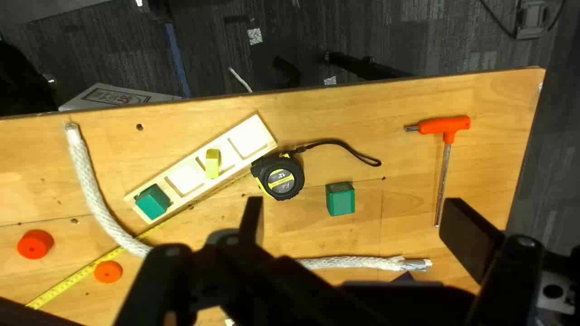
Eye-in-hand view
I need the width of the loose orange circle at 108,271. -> Approx. 40 mm
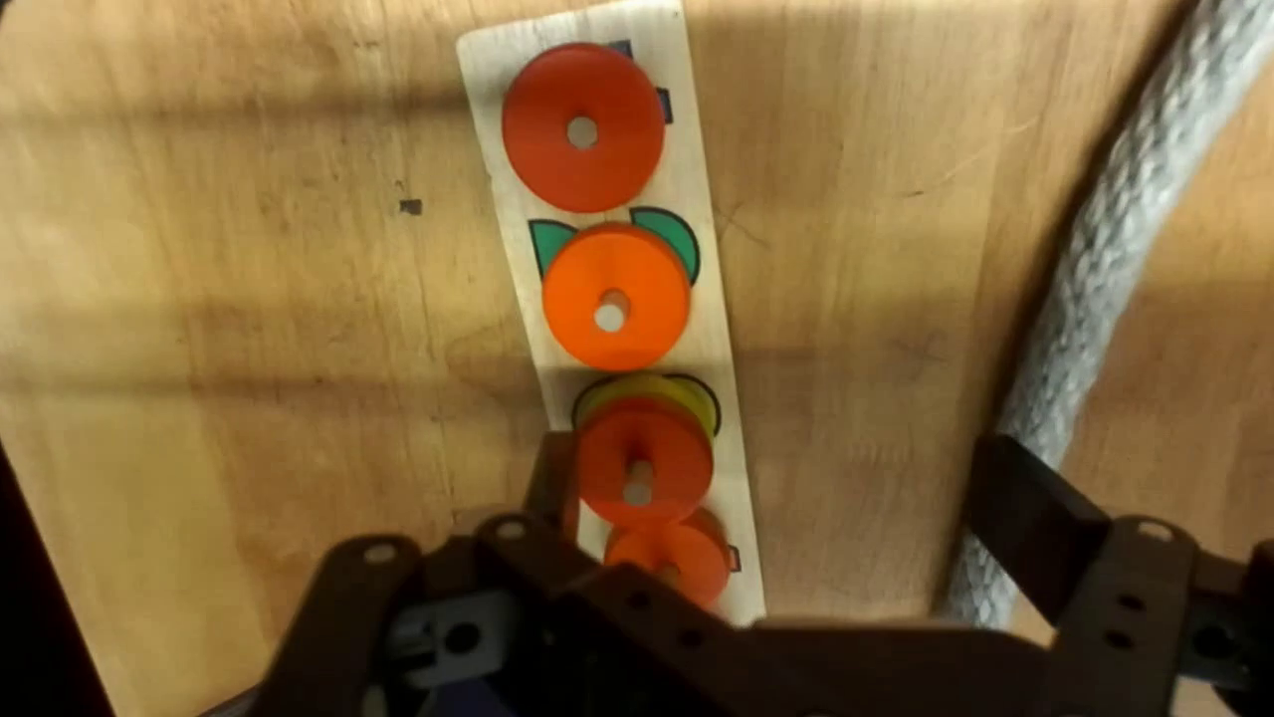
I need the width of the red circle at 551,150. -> Approx. 36 mm
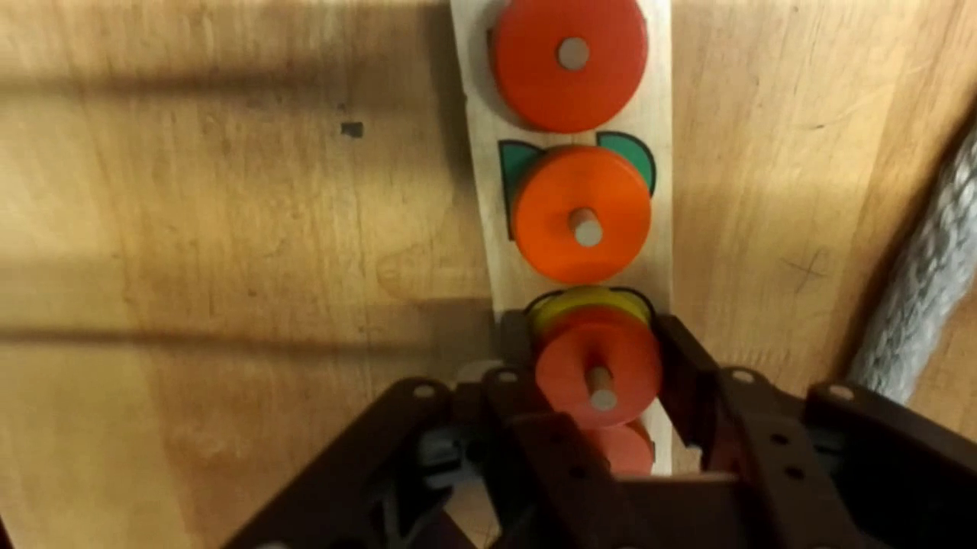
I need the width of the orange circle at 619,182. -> Approx. 35 mm
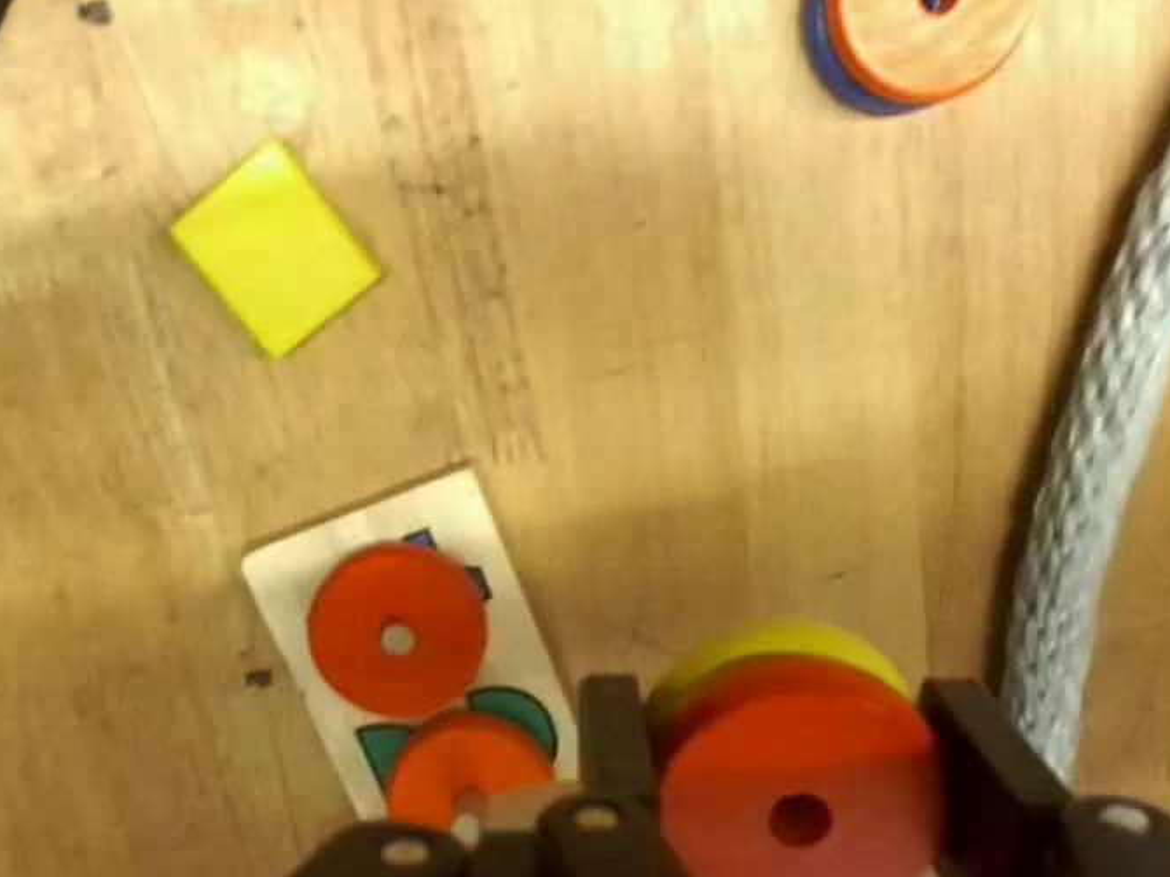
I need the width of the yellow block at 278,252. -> Approx. 33 mm
